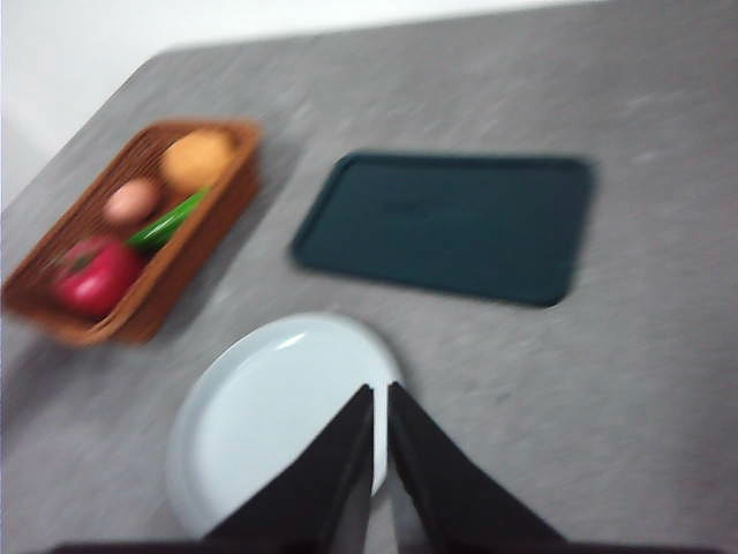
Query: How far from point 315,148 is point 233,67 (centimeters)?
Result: 31.0 centimeters
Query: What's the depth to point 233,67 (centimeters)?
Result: 82.2 centimeters
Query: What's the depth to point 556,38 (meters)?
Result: 0.598 meters
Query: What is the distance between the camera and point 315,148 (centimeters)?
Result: 61.8 centimeters
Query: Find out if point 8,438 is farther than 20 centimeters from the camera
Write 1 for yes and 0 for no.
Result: 1
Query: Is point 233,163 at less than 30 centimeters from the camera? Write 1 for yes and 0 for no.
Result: 0
